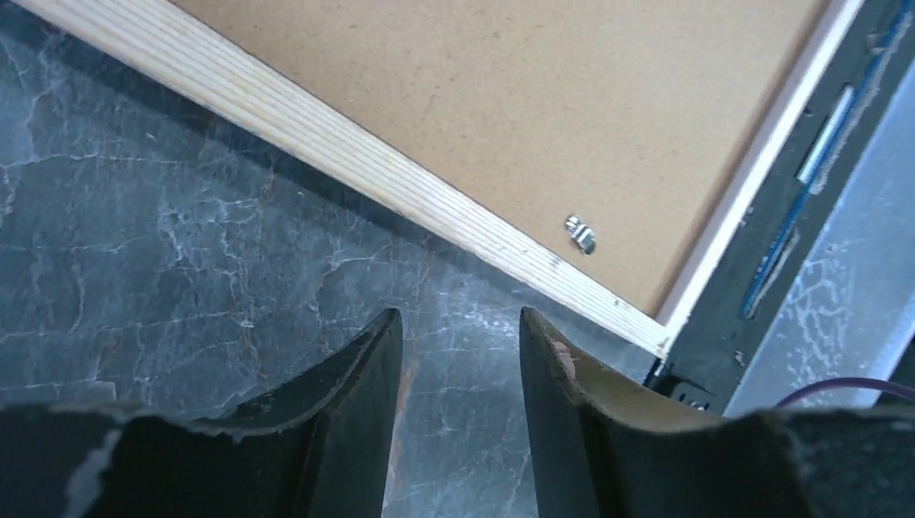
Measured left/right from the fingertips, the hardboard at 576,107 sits 1.7 inches to the right.
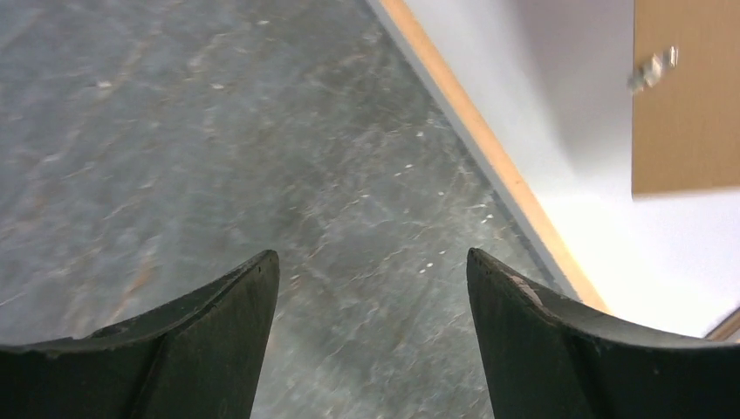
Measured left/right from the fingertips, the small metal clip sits 5.6 inches to the right.
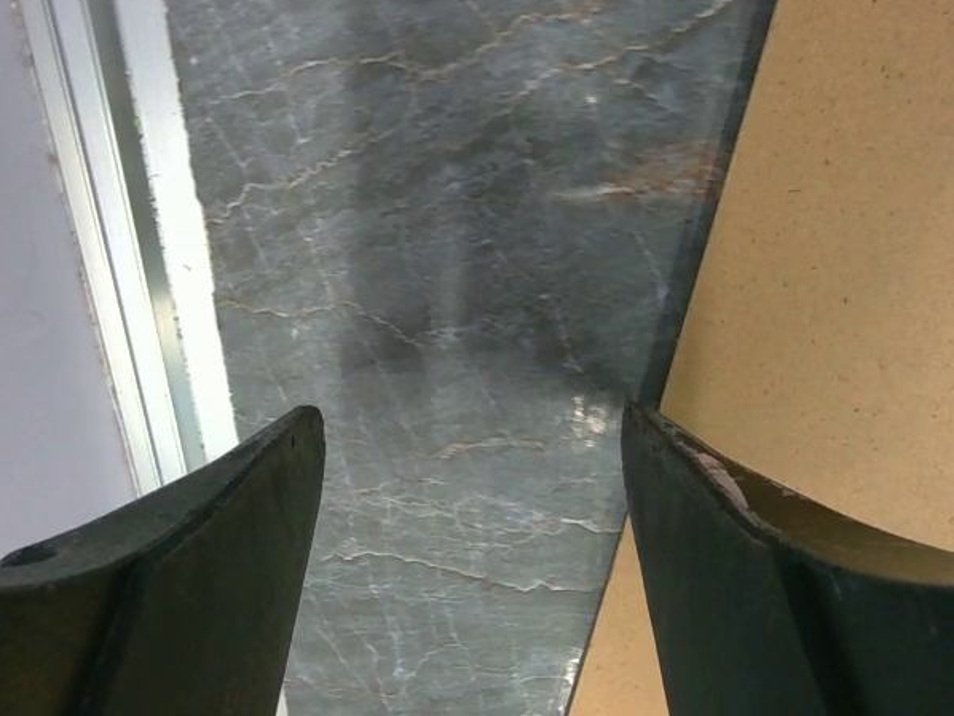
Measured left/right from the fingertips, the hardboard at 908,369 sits 3.3 inches to the right.
